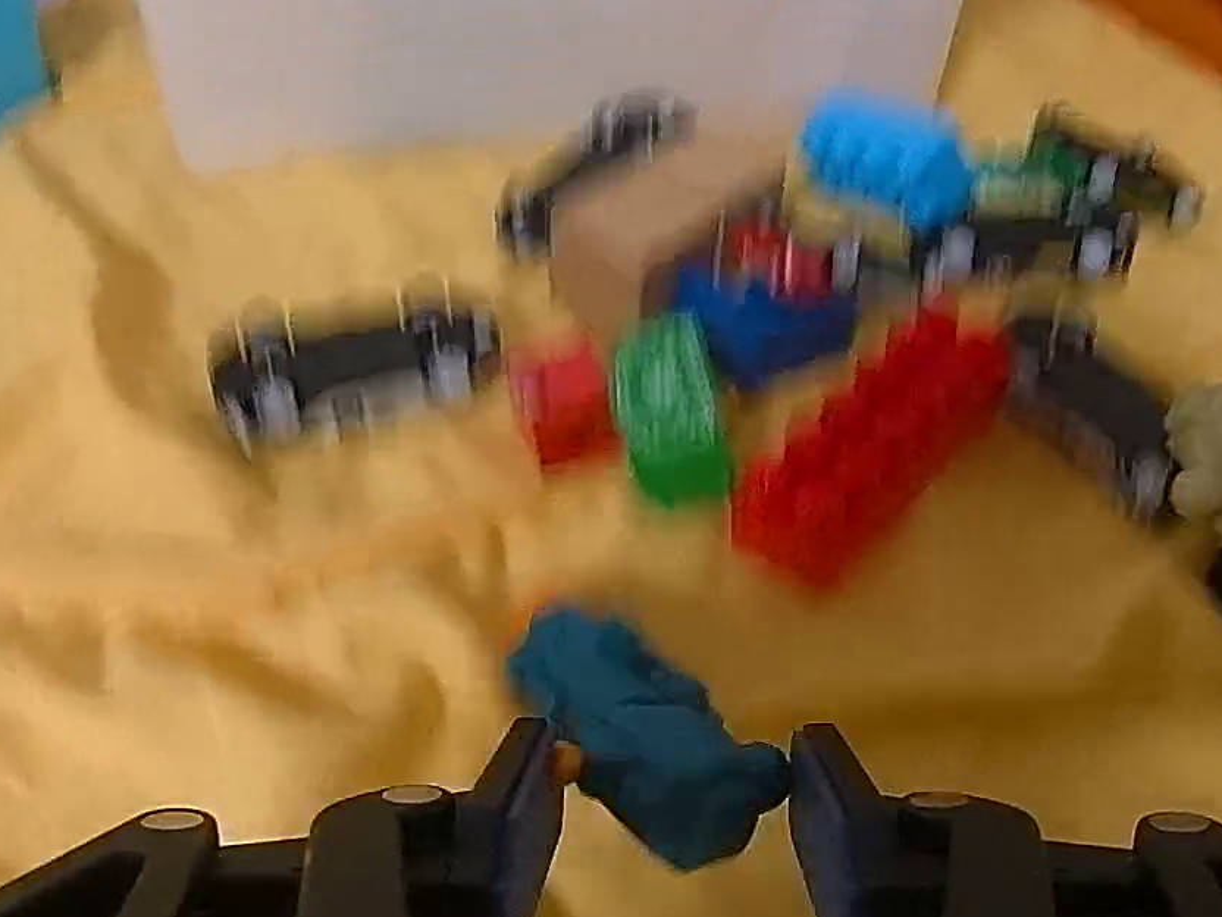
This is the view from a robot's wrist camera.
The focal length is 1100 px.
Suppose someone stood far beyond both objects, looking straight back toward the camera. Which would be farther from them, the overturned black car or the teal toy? the teal toy
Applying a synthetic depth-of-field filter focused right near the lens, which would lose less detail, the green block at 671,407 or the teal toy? the teal toy
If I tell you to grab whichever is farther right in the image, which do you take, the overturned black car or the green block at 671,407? the green block
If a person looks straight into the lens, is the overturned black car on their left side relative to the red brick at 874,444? no
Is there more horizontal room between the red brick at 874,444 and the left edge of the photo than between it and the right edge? yes
